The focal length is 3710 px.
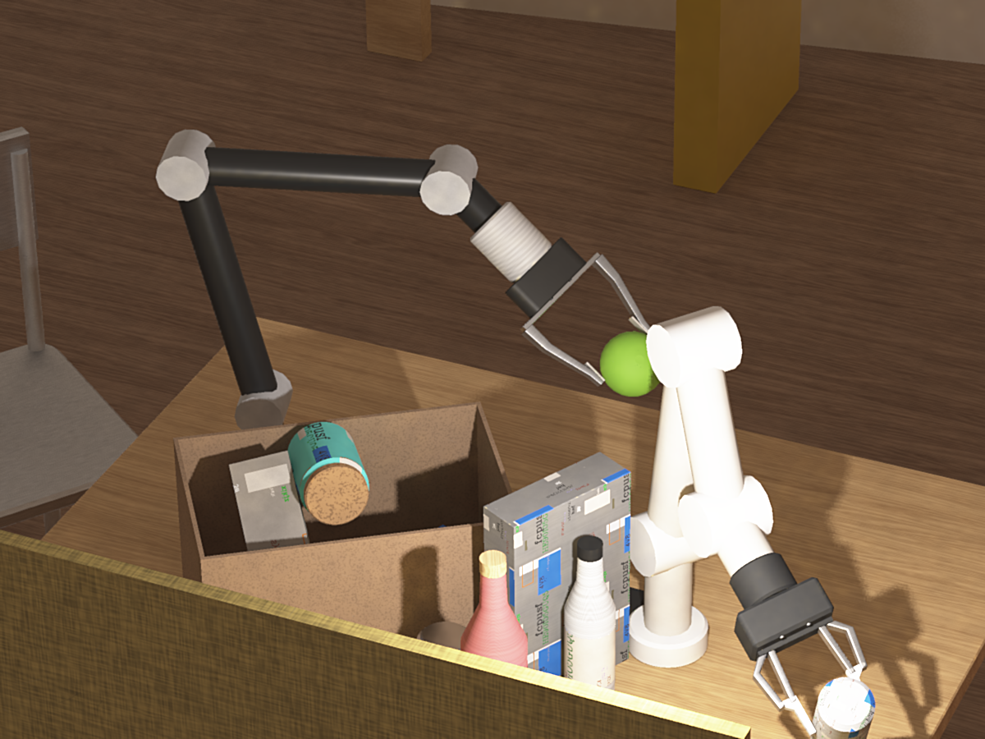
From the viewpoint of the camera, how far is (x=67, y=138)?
24.488 feet

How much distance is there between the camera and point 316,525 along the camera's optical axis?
4.608m

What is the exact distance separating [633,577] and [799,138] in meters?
2.929

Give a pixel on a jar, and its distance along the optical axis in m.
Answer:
[328, 473], 4.400 m

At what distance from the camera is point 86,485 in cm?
561.2

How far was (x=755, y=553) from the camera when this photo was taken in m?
4.209

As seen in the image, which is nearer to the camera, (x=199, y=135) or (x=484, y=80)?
(x=199, y=135)

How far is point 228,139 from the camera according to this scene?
7.453 metres

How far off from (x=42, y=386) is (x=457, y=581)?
5.334 ft

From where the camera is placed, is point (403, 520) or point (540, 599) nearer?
point (540, 599)

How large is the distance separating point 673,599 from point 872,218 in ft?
9.296

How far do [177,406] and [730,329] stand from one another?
1.032m

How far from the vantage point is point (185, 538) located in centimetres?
448.7

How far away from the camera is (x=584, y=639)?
4.328m

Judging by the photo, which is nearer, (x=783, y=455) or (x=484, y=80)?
(x=783, y=455)

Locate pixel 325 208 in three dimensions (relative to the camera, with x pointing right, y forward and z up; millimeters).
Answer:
(-325, 7214, 312)

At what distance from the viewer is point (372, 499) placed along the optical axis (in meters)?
4.604

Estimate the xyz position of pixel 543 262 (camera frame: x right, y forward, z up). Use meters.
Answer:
(0.063, 4.588, 0.133)
